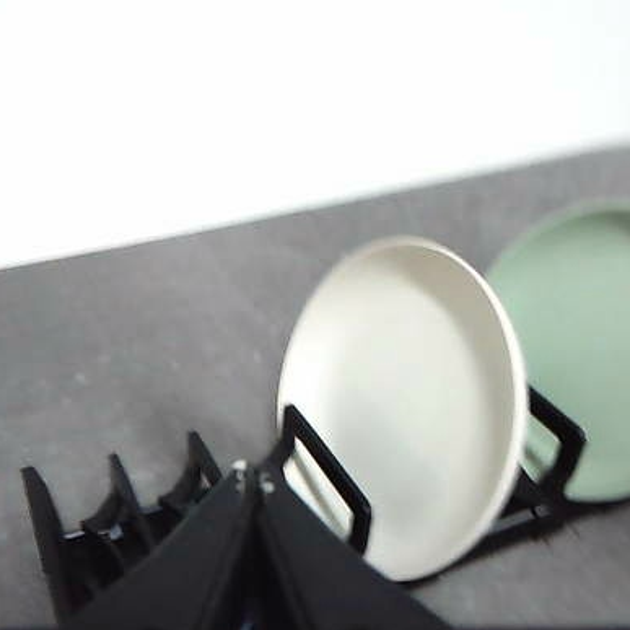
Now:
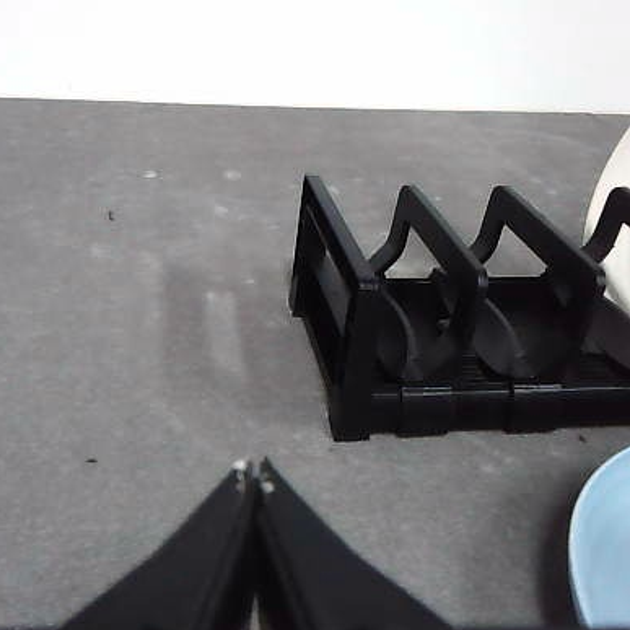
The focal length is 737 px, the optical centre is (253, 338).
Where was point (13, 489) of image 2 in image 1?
out of view
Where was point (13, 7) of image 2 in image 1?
out of view
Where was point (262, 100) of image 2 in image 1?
[10, 259]
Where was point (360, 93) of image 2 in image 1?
[103, 234]
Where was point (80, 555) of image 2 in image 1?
out of view
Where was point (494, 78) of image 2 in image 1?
[221, 197]
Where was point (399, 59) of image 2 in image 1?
[131, 200]
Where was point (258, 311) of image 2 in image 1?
[9, 576]
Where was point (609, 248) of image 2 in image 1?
[290, 452]
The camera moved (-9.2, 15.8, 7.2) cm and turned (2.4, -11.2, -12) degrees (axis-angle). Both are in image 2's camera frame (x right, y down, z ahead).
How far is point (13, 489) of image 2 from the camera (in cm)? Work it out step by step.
Same point in image 1: out of view, so can't triangulate
Depth: about 28.5 cm
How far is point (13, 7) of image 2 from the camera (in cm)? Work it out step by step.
Same point in image 1: out of view, so can't triangulate
Depth: about 67.6 cm
